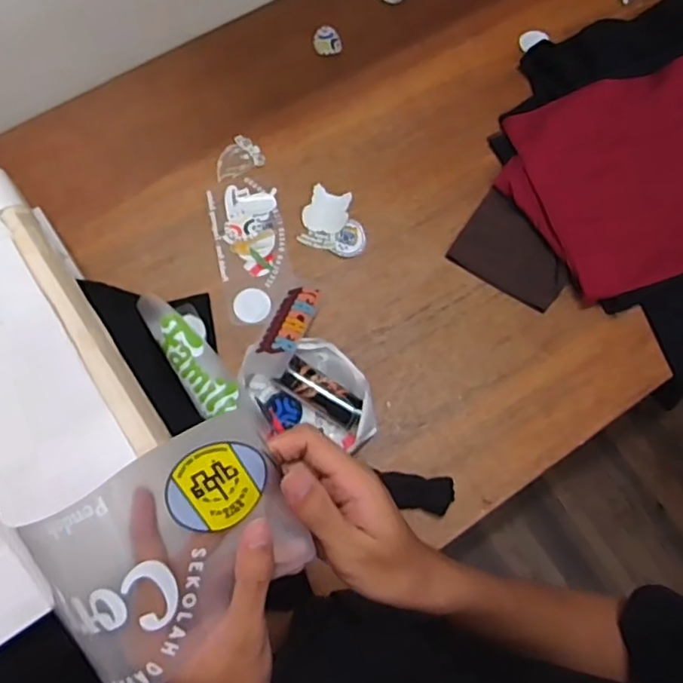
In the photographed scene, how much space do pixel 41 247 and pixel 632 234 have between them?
0.829 meters

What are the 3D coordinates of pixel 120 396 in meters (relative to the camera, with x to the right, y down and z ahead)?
(-0.249, 0.061, 0.680)

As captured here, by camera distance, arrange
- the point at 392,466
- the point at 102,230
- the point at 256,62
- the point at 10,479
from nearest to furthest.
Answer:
the point at 10,479 → the point at 392,466 → the point at 102,230 → the point at 256,62

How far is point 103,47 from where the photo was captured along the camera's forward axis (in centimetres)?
102.7

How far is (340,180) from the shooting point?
0.956 metres

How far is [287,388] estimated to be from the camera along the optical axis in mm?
826

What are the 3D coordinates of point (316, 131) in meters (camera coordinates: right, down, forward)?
(-0.041, -0.337, 0.971)

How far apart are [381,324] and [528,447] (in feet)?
0.909

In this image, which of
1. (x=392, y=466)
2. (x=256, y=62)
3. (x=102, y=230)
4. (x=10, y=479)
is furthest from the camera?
(x=256, y=62)

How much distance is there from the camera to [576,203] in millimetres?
924

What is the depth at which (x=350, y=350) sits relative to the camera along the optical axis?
880 mm

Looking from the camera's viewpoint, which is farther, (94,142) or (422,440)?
(94,142)

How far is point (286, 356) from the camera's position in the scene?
82.2 centimetres

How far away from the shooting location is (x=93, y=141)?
0.976 m

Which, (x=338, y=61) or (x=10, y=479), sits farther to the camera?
(x=338, y=61)

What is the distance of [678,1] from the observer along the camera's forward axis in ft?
3.432

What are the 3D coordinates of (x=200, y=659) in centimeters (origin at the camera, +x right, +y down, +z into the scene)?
(-7.6, 17.0, 32.4)

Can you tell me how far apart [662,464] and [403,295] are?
1.168m

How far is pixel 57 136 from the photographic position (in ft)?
3.238

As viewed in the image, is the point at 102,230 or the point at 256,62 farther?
the point at 256,62

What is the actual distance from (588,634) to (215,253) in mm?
703

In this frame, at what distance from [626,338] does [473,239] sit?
27.2 centimetres

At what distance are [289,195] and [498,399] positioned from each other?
446mm
